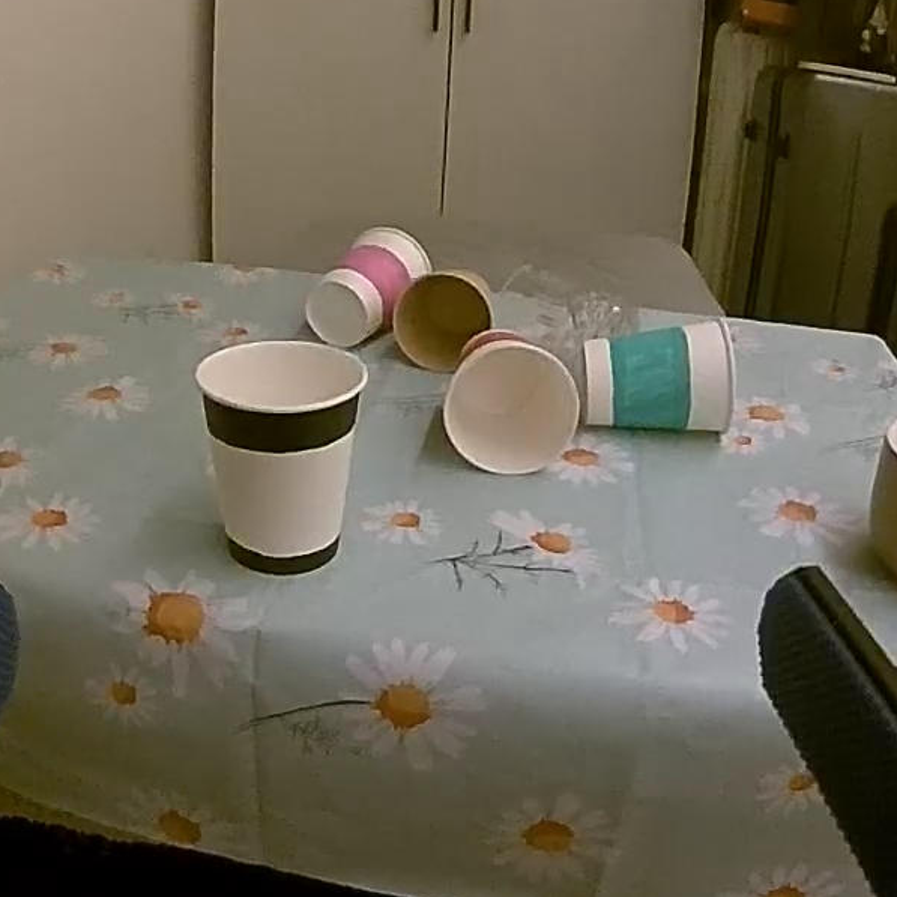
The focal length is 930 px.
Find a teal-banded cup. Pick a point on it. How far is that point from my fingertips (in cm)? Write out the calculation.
Where the fingertips would meet: pixel (390, 582), depth: about 12.9 cm
Teal-banded cup: pixel (673, 377), depth: about 53.6 cm
Ahead = object depth - fingertip depth = 53.6 - 12.9 = 40.7 cm
Right of the fingertips: about 17.4 cm
Down from the fingertips: about -0.6 cm
Distance = sqrt(ahead^2 + right^2 + down^2) = sqrt(40.7^2 + 17.4^2 + (-0.6)^2) = 44.3 cm
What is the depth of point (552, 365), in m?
0.497
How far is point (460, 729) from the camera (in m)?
0.356
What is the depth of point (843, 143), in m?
1.217
